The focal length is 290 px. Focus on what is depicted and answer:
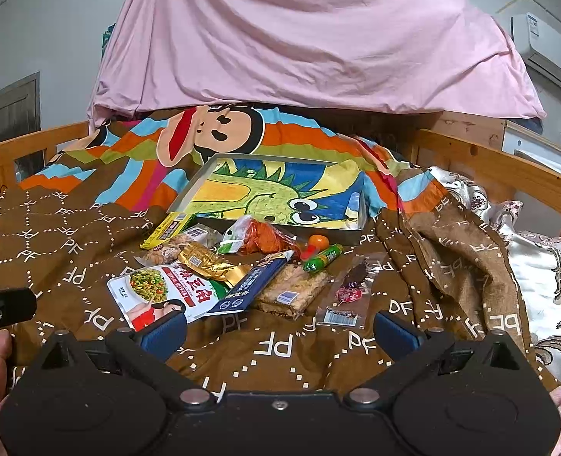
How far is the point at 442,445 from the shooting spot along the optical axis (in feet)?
0.105

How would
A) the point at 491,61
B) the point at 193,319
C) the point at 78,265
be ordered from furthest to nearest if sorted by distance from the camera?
the point at 491,61 → the point at 78,265 → the point at 193,319

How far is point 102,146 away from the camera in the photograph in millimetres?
741

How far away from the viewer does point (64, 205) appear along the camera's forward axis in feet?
1.458

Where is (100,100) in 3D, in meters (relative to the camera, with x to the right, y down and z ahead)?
(-0.615, -0.447, 0.782)

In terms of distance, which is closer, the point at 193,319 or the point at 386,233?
the point at 193,319

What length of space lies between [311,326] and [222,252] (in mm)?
205

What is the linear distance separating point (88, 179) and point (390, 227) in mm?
644

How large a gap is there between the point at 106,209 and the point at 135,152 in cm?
25.2

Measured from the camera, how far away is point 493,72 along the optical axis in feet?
1.917

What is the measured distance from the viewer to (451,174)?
20.32 inches

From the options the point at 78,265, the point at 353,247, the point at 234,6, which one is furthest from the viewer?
the point at 234,6

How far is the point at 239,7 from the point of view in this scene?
2.547ft

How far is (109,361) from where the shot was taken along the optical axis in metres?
0.071

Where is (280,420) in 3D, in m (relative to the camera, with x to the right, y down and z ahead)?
(0.000, 0.037, 0.046)

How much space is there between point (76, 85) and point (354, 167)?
1399mm

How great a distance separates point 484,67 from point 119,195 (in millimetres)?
1020

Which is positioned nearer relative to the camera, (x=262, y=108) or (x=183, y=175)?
(x=183, y=175)

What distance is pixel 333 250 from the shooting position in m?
0.406

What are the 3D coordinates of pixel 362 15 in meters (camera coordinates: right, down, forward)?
(0.247, -0.648, 0.674)

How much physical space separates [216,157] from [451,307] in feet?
1.987

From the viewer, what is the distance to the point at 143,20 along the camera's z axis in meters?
0.840

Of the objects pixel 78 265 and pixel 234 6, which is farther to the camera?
pixel 234 6
